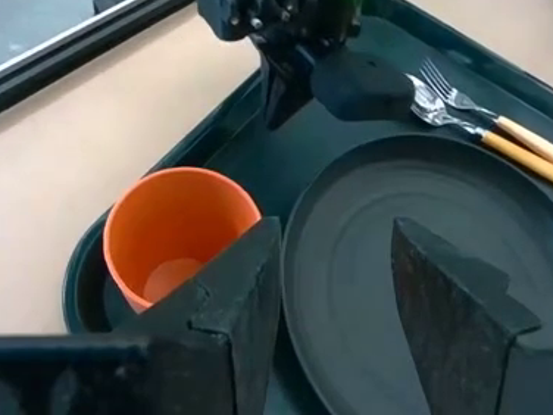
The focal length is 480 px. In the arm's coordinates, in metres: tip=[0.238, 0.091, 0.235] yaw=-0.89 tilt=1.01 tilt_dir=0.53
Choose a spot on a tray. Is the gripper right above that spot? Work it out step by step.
Tray: at (275, 171)
Spot straight below the gripper: (223, 407)
Gap right in the picture ≈ 0.028 m
Gap up in the picture ≈ 0.177 m
Picture right, in the arm's axes = (cos(yaw), sin(yaw)) = (cos(-0.89), sin(-0.89)) = (0.629, -0.777)
Picture up, in the arm's axes = (-sin(yaw), cos(yaw)) = (0.777, 0.629)
Move = gap right · picture right + gap up · picture up = 0.028 · (0.629, -0.777) + 0.177 · (0.777, 0.629) = (0.155, 0.090) m
Target = tip + move = (0.238, 0.091) + (0.155, 0.090) = (0.393, 0.181) m
Length of the move = √(0.155² + 0.090²) = 0.179 m
Lined up (within 0.02 m)? 0.179 ≥ 0.02, so no
